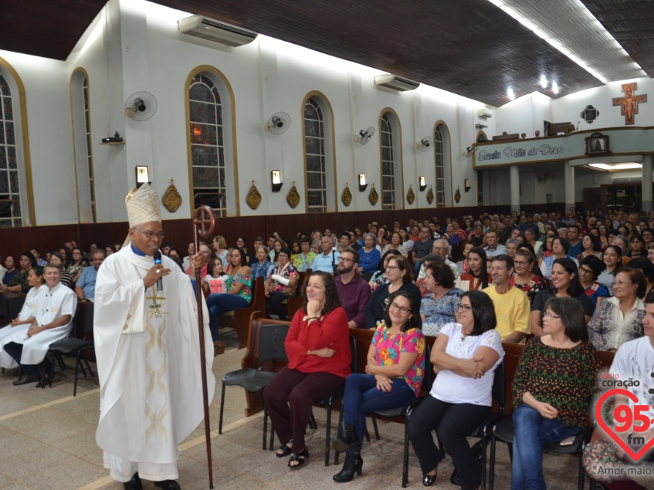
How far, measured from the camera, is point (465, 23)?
1333 centimetres

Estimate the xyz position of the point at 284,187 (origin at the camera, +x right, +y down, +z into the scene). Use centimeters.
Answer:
(-99, -135, 1379)

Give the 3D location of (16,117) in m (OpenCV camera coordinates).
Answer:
(-5.75, -2.36, 11.06)

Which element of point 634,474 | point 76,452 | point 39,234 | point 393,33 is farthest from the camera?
point 393,33

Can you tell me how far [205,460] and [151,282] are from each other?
1.35 meters

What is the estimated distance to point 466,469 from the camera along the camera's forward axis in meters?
3.15

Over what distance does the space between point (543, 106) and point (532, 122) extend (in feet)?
3.99

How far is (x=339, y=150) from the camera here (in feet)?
50.6

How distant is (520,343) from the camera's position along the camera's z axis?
4.24m

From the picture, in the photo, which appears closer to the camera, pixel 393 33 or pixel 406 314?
pixel 406 314

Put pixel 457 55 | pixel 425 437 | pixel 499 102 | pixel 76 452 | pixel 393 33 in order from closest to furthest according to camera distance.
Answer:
pixel 425 437 → pixel 76 452 → pixel 393 33 → pixel 457 55 → pixel 499 102

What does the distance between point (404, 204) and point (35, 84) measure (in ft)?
34.9

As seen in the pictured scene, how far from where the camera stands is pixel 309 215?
14355mm

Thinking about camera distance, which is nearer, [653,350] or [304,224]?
[653,350]

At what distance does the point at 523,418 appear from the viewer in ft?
9.86

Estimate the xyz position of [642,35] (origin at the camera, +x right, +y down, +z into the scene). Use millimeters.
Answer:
(8589, -5691, 15917)

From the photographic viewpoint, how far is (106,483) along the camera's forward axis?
3.64 meters

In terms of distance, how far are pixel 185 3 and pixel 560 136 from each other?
13576 millimetres

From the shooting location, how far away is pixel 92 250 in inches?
404

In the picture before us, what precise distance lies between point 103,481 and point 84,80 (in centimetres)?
986

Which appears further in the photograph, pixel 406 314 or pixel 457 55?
pixel 457 55

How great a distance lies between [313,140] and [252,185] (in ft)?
8.74

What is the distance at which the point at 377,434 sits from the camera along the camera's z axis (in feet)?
13.5
